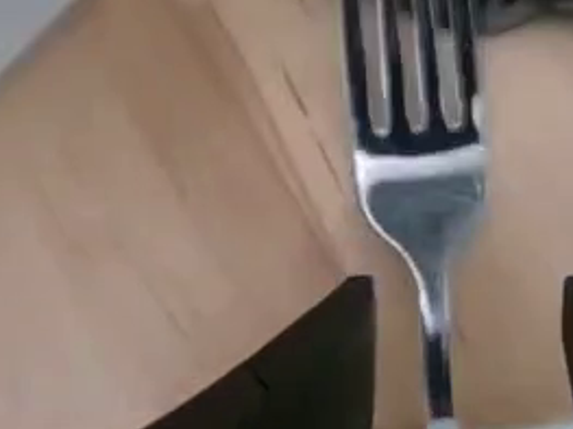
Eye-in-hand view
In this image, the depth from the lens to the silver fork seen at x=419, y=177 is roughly 12.9 cm.
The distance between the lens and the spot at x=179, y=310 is 13.8 cm.
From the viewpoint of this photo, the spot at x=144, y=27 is 14.6 cm away.
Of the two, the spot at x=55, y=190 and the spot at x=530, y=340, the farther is the spot at x=55, y=190.
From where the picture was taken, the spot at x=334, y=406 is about 7.2 cm away.
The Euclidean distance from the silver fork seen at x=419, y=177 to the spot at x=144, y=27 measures 6.3 cm.
